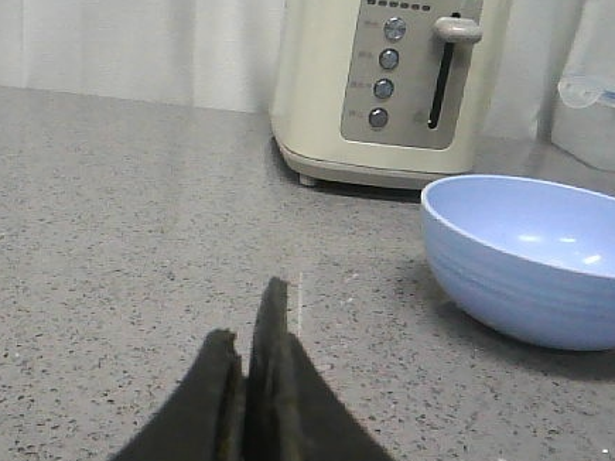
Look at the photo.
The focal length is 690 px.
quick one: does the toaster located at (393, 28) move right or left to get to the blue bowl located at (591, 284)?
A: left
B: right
B
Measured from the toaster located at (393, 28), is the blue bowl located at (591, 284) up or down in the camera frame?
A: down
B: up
A
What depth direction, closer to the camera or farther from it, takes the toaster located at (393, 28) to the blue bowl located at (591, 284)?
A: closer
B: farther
A
